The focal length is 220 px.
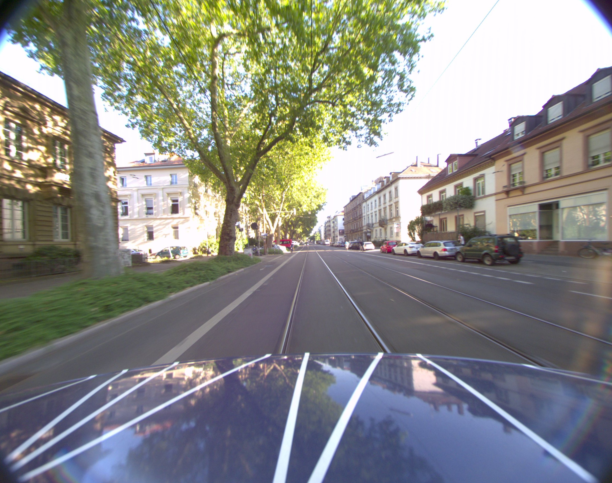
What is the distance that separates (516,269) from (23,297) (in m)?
20.9

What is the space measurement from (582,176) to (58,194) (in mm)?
31428

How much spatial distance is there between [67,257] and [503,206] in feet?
98.9

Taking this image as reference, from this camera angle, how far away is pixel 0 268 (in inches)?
431

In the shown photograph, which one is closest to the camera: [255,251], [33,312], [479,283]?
[33,312]

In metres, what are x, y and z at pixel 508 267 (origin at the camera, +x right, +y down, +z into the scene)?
(11.32, 1.44, 12.05)

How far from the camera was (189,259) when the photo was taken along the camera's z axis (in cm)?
2581

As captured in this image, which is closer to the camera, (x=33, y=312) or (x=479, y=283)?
(x=33, y=312)

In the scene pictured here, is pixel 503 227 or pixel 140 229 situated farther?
pixel 140 229

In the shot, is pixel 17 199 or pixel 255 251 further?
pixel 255 251

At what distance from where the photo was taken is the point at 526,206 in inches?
634

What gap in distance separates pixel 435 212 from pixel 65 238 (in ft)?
107

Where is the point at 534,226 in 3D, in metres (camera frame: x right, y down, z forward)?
(16.52, -1.06, 15.60)

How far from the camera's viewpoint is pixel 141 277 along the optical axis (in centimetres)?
683

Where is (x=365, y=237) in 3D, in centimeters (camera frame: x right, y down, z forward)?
(1637, -109, 5921)

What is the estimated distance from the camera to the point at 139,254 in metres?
17.5

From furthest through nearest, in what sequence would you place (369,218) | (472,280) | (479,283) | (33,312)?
(369,218), (472,280), (479,283), (33,312)

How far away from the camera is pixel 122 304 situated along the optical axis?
525 centimetres

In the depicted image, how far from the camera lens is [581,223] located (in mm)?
12851

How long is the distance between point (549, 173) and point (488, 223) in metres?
5.28

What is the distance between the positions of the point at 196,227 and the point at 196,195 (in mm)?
4572

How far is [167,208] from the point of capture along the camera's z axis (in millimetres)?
30258

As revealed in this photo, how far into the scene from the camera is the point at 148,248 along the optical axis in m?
30.3
